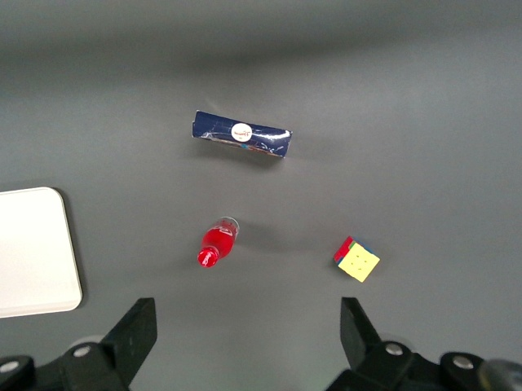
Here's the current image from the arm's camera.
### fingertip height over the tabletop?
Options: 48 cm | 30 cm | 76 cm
48 cm

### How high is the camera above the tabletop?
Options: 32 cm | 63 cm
63 cm

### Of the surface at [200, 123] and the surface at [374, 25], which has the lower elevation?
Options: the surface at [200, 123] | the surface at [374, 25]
the surface at [374, 25]

